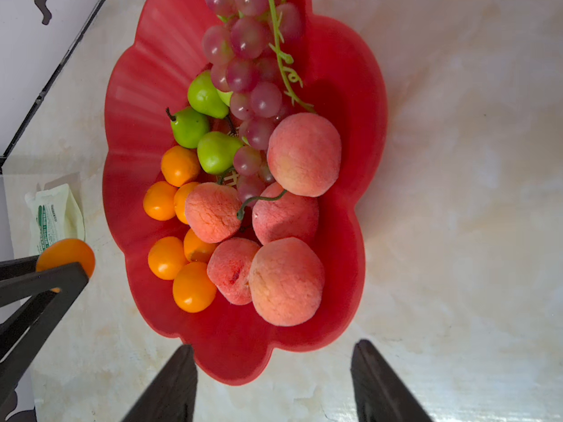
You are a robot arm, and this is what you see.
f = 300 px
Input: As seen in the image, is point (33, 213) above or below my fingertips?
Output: above
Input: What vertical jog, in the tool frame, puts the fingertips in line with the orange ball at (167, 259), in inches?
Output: down 2.7 inches
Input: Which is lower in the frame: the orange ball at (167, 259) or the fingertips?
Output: the fingertips
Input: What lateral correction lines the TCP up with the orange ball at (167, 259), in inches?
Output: left 3.2 inches
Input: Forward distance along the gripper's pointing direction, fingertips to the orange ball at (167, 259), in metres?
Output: 0.127 metres
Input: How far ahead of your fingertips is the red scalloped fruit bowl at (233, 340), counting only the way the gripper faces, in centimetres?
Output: 7.0 centimetres
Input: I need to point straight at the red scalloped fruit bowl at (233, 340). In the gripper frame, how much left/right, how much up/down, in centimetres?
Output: left 2.5 centimetres, then down 8.2 centimetres
